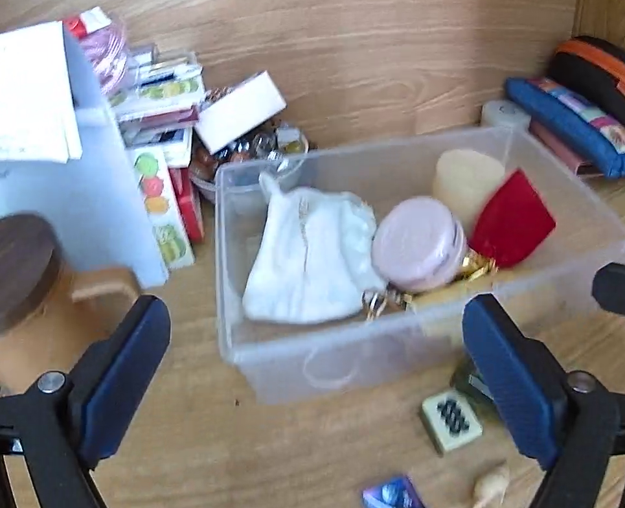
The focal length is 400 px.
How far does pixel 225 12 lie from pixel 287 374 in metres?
0.295

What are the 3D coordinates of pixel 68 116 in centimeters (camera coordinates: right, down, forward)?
(-11.9, -6.1, 15.8)

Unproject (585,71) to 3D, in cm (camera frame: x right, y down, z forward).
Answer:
(32.1, -19.8, 34.7)

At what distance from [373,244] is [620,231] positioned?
17.5 centimetres

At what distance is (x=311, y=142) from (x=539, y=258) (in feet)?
0.825

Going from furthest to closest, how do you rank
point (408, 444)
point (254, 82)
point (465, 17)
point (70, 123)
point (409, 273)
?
point (465, 17) → point (254, 82) → point (409, 273) → point (408, 444) → point (70, 123)

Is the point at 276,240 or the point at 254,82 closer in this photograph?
the point at 276,240

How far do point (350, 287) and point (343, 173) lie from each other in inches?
3.75

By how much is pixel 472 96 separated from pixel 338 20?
0.672 feet

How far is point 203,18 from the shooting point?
294 millimetres

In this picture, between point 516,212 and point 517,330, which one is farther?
point 516,212

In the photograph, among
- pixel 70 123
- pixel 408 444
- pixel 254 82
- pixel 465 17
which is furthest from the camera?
pixel 465 17

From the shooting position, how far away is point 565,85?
386 mm

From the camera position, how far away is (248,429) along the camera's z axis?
0.720 feet

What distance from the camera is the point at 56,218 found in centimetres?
24.3

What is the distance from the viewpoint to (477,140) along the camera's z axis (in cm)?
30.5

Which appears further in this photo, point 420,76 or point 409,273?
point 420,76

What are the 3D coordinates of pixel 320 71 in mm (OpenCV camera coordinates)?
(8, -178, 362)

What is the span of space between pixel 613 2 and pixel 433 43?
263 mm

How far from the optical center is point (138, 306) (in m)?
0.103

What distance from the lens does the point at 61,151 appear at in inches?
6.55

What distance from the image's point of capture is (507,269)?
0.884 ft

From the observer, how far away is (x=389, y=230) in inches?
10.50
